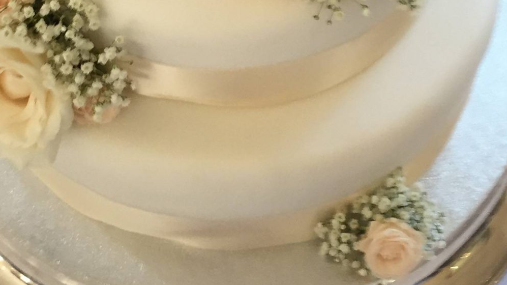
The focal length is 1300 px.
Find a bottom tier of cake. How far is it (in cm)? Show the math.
Location: (280, 140)
Edge pixels: (50, 187), (483, 50)
Span in the image = sqrt((483 - 50)^2 + (187 - 50)^2) = 454 px
Actual span: about 23.2 cm
Depth = focal length * actual span / span in the image = 1300 * 23.2 / 454 = 66.4 cm
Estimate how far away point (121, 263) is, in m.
0.706
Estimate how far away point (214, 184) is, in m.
0.644
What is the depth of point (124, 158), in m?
0.646
